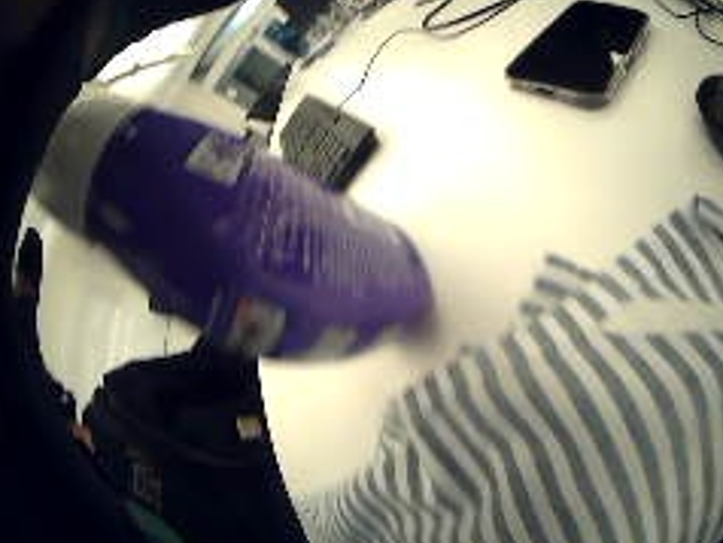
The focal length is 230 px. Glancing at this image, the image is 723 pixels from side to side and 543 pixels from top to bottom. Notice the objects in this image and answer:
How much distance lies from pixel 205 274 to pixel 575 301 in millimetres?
107

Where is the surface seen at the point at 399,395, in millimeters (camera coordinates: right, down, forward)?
(16, 61, 103)

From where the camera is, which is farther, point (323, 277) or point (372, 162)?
point (372, 162)

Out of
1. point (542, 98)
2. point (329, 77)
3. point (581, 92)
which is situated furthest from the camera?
point (329, 77)

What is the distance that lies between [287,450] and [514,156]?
10.67 inches

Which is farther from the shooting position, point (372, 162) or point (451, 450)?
point (372, 162)

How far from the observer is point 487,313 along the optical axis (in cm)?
8.3

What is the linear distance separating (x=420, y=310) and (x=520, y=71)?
0.149 metres

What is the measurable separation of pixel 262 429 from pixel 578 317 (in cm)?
60.8

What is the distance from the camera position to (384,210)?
0.145m

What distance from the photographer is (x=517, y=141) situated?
0.085 metres

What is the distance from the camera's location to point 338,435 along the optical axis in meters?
0.132

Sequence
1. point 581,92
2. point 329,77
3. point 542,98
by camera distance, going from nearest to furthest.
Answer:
point 581,92 → point 542,98 → point 329,77

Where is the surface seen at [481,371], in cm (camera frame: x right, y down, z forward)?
(4.3, 3.8, 7.4)

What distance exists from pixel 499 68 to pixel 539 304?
0.153m

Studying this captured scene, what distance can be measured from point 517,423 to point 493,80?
0.603ft

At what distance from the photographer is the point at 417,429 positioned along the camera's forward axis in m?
0.085

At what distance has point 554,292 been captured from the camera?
0.209 ft

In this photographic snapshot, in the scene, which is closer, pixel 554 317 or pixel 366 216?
pixel 554 317

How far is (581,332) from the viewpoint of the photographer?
5.0 cm

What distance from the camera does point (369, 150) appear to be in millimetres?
172

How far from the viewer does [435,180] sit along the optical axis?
119 millimetres

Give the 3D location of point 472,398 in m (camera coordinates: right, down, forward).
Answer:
(0.039, 0.049, 0.072)
